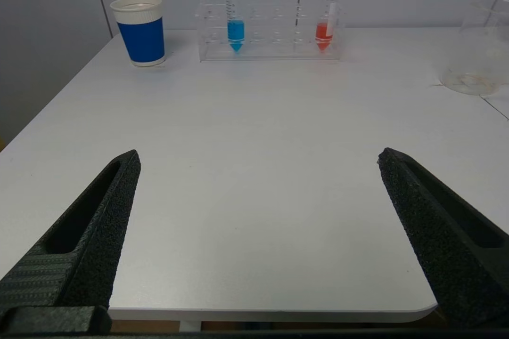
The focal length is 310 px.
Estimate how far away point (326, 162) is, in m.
0.315
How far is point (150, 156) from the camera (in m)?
0.328
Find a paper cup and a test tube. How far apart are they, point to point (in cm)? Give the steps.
Paper cup: pixel (144, 44), depth: about 47.9 cm
Test tube: pixel (234, 18), depth: about 49.9 cm
Gap in the image plane: about 15.1 cm
Depth gap = 49.9 - 47.9 = 2.0 cm
Distance = sqrt(gap in the image plane^2 + depth gap^2) = sqrt(15.1^2 + 2.0^2) = 15.2 cm
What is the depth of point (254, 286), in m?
0.217
